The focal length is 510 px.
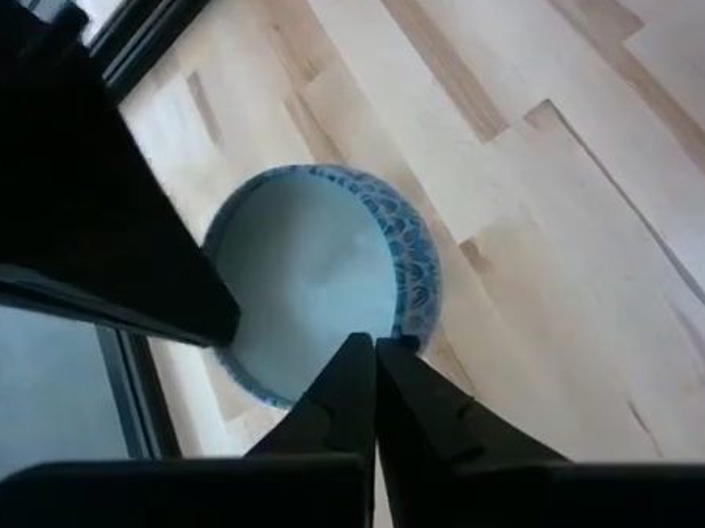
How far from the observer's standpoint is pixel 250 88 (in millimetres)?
415

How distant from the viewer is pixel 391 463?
8.7 cm

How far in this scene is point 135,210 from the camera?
0.360ft

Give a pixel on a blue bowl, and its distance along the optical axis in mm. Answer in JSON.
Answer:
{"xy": [319, 280], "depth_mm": 126}

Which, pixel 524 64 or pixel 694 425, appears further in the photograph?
pixel 524 64

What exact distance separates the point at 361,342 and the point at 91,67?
78 millimetres

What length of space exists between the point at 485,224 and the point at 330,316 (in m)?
0.20

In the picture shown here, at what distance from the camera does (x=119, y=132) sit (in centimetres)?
10.7

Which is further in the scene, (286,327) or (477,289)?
(477,289)

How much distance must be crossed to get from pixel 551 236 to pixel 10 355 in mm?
2426

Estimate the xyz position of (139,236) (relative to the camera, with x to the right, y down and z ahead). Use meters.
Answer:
(-0.047, -0.006, 0.111)

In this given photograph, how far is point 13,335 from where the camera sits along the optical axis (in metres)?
2.09

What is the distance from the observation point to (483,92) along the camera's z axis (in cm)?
31.4

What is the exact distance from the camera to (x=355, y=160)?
0.35m

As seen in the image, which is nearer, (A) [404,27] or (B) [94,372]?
(A) [404,27]

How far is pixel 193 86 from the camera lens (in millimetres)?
452

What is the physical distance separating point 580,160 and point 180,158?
0.33 m

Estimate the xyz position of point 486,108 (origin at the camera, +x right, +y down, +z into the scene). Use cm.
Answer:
(8.1, -9.4, 31.2)
